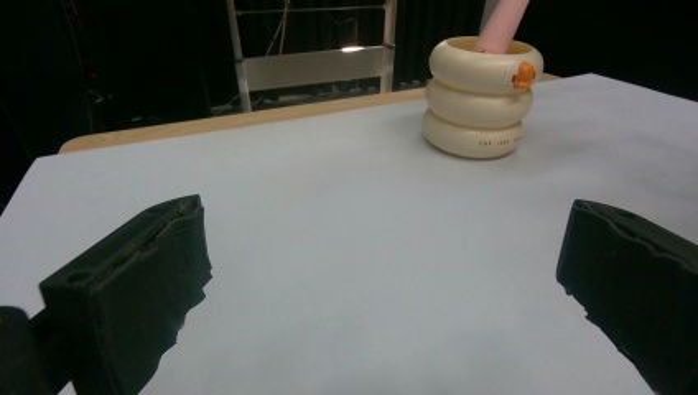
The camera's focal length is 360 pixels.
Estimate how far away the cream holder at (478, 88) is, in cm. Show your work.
Actual size ≈ 9.6 cm
Edge pixels: (426, 92), (531, 103)
Size in the image = sqrt((531 - 426)^2 + (103 - 92)^2) = 106 px
Distance = focal length * actual size / size in the image = 360 * 9.6 / 106 = 32.6 cm
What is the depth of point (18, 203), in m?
0.29
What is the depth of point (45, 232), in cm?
25.9
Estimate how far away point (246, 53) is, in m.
1.72
